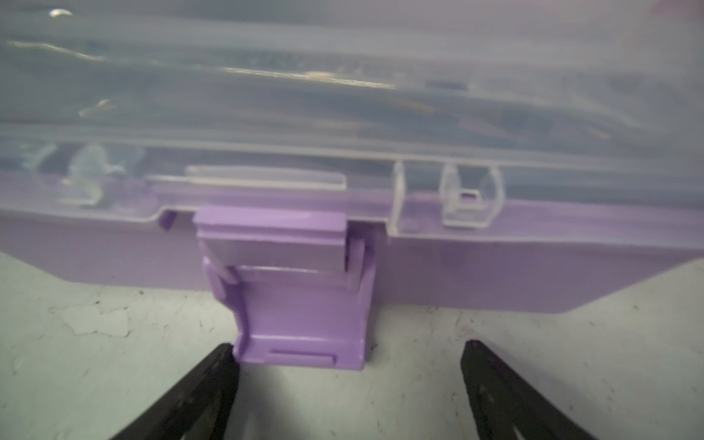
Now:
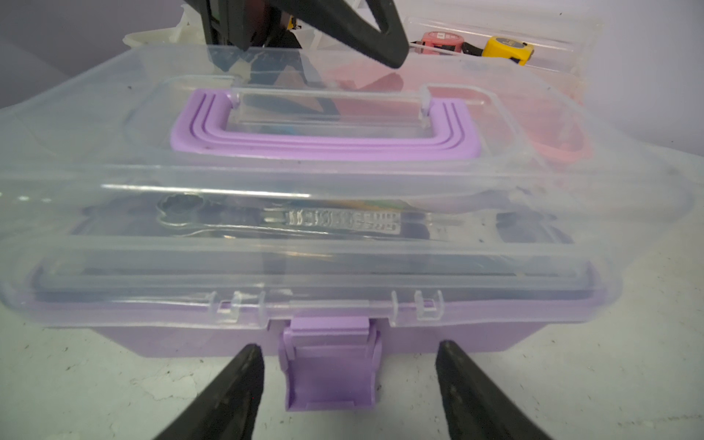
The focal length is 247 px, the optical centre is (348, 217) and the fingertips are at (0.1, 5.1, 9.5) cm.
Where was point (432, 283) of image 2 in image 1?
[481, 156]
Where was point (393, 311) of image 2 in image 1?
[394, 202]
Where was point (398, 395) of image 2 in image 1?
[400, 358]
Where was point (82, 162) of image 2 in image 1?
out of view
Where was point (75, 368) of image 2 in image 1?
out of view
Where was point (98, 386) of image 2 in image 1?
[8, 311]
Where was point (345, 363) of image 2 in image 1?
[319, 298]
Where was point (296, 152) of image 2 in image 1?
out of view
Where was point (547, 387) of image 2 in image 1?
[627, 369]
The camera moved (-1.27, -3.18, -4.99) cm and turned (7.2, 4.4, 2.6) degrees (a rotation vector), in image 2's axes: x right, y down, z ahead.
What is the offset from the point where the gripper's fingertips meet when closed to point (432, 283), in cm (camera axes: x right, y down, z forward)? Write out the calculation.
Match in image 1: (481, 156)
Lens distortion: small
Without the rotation = (481, 156) rotated by (-7.2, -4.4, -2.6) degrees = (453, 185)
Shift in y = 185 - 283 = -98 px
Pixels from centre = 185 - 217 = -32 px
Depth = (focal length * move down - pixels from centre * move ahead) / shift = (247 * (-3.18) - (-32) * (-4.99)) / (-98) = (-785.46 - 159.68) / (-98) = -945.14 / (-98) = 9.6 cm
Right of the camera ≈ 3.3 cm
Down from the camera ≈ 2.4 cm
Offset = (right, down, depth) - fingertips = (3.3, 2.4, 9.6) - (0.1, 5.1, 9.5) = (3.2, -2.7, 0.1) cm
Between the fingers? no
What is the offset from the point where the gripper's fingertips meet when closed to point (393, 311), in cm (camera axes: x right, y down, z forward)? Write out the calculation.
Match in image 1: (394, 202)
Lens distortion: small, but non-square pixels can throw off triangulation
Depth ≈ 9.9 cm
Right of the camera ≈ 1.8 cm
Down from the camera ≈ 3.5 cm
Offset = (right, down, depth) - fingertips = (1.8, 3.5, 9.9) - (0.1, 5.1, 9.5) = (1.7, -1.6, 0.4) cm
Between the fingers? maybe
